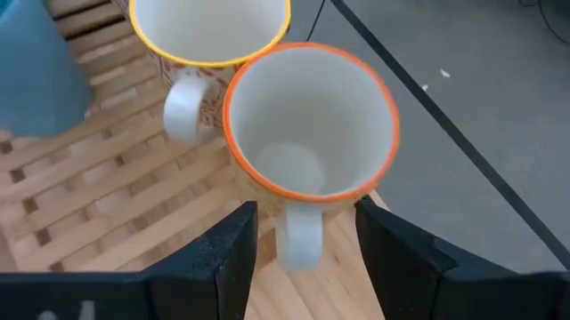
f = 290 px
<question>Is the gripper's aim off the orange-rimmed mug at <306, 124> by no more than 0.04 metres? Answer yes or no.</question>
<answer>yes</answer>
<question>How far in front of the tool tip does the orange-rimmed mug at <306, 124> sit along the gripper's axis, ignoring sideways offset in m?</question>
<answer>0.062 metres</answer>
